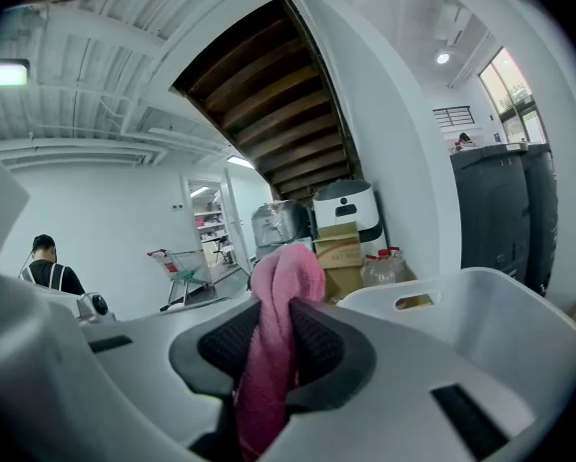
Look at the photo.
<question>Is it point (382, 210) or the pink towel that's farther from the camera? (Use "not visible" if it's out of view.)</question>
<answer>point (382, 210)</answer>
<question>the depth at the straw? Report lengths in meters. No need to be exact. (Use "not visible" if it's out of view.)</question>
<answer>not visible</answer>
<question>depth check: point (399, 174) vs point (328, 221), which is farther</question>
<answer>point (328, 221)</answer>
